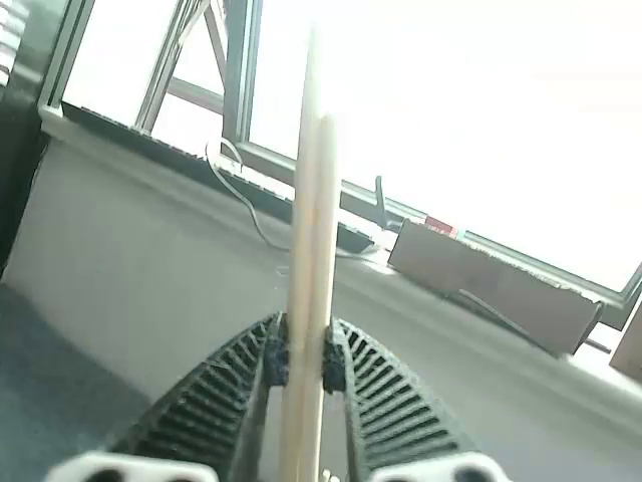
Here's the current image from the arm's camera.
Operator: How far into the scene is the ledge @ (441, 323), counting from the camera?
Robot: About 426 mm.
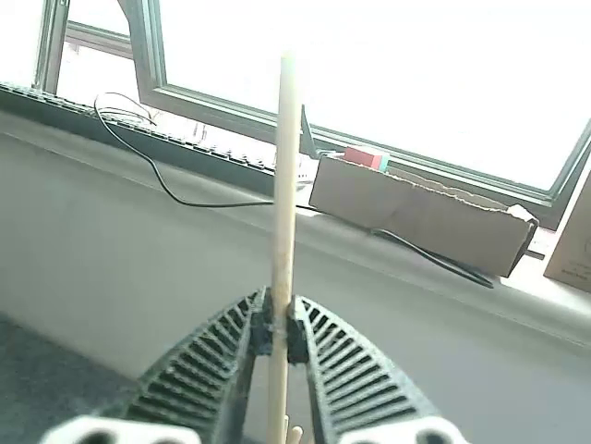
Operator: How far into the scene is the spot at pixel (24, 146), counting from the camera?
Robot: About 505 mm.
